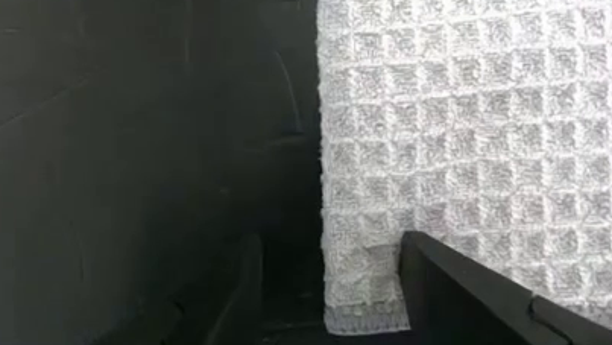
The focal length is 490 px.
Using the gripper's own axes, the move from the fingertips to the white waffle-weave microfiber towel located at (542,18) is 2 inches to the right, 2 inches up and 1 inch forward.
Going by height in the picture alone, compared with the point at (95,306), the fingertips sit higher.
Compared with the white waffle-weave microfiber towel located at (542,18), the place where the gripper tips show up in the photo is lower.
